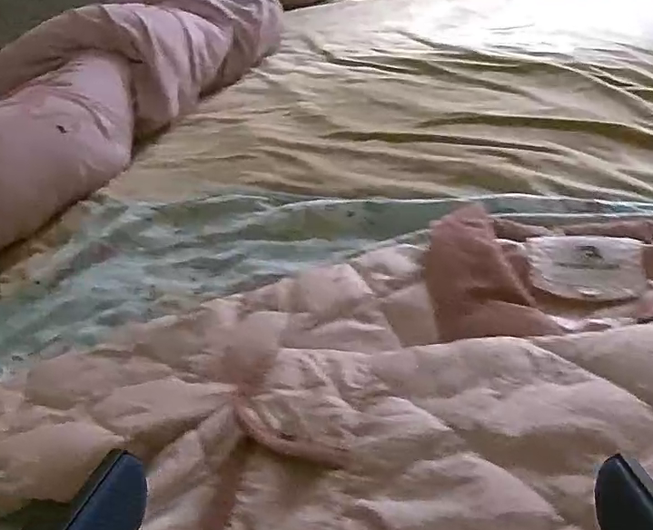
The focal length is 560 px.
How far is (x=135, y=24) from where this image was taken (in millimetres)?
885

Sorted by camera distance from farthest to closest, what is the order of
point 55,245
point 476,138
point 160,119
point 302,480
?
point 160,119, point 55,245, point 476,138, point 302,480

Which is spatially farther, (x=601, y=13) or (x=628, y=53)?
(x=601, y=13)

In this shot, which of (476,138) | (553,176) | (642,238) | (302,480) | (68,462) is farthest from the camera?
(476,138)

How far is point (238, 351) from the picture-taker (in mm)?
400

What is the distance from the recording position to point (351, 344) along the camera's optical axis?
381mm

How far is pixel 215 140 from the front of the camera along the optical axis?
882mm

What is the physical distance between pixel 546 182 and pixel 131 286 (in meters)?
0.457

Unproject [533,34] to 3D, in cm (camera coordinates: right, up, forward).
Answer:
(39.3, 45.8, 96.9)

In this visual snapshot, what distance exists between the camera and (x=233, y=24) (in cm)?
108.1

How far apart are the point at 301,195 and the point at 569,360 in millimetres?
405

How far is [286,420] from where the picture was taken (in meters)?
0.310

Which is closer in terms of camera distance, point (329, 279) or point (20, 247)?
point (329, 279)

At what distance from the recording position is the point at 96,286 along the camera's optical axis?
612 mm

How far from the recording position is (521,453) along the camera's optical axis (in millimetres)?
247

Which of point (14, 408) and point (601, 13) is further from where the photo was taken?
point (601, 13)

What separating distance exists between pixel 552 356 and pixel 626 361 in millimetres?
43

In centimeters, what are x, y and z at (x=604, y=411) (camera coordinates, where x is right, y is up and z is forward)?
(14.0, -7.3, 25.0)

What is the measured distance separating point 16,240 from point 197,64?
0.469 metres

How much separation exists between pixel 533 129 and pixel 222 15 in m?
0.718

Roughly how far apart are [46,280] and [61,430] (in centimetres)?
34.4

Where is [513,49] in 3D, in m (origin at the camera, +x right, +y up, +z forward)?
(0.329, 0.394, 0.913)

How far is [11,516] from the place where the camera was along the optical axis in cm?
34.5
